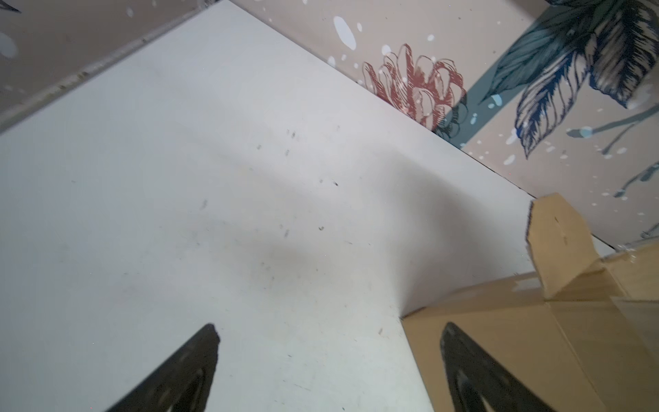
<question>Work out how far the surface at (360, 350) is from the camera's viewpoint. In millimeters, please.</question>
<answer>261 millimeters</answer>
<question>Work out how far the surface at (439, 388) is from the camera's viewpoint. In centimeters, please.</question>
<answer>25.4 centimeters</answer>
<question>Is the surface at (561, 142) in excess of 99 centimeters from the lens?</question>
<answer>no</answer>
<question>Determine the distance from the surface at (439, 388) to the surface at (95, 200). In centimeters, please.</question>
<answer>40.2 centimeters</answer>
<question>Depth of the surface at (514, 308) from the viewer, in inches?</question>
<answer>7.1 inches</answer>
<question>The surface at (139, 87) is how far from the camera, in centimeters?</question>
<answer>29.8 centimeters</answer>
